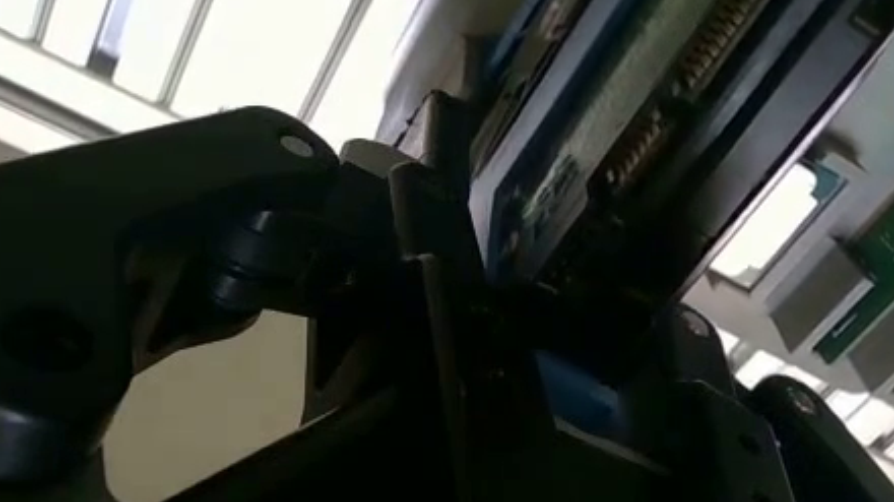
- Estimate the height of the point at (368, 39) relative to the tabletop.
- Around 0.0 inches
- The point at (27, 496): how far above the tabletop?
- Around 7.6 inches
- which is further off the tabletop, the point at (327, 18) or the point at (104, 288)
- The point at (104, 288)
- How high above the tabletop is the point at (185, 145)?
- Around 5.8 inches
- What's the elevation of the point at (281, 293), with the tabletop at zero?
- Around 5.9 inches
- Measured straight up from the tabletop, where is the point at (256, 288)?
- Around 6.0 inches
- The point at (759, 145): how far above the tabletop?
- Around 6.0 inches
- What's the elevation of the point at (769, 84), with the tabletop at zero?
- Around 6.0 inches
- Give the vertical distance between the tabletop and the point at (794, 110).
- Around 6.1 inches
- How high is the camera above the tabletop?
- Around 9.2 inches
